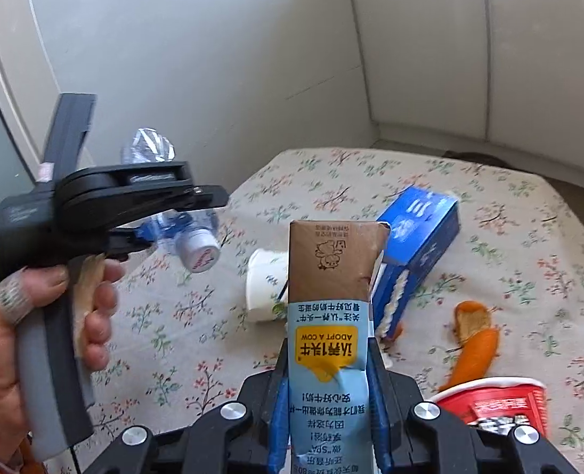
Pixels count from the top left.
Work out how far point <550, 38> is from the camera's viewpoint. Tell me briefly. Along the camera's viewing axis, point <550, 38> is 19.4 in out.
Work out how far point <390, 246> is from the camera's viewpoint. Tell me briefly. Along the camera's viewing axis, point <390, 246> is 11.0 in out.
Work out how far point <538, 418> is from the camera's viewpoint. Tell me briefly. Along the camera's viewing axis, point <538, 418> is 5.4 in out.
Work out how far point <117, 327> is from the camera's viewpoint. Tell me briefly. Along the camera's viewing axis, point <117, 327> is 14.0 in out.
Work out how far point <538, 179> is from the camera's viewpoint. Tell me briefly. Along the camera's viewing axis, point <538, 179> is 14.4 in out.
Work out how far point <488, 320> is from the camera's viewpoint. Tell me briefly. Along the camera's viewing axis, point <488, 320> is 9.1 in out.
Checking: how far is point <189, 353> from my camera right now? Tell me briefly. The camera sees point <189, 353> at a depth of 11.9 in.
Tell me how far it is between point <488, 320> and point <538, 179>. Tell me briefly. Measured in 3D, the distance from point <488, 320> to point <538, 179> is 10.9 in.
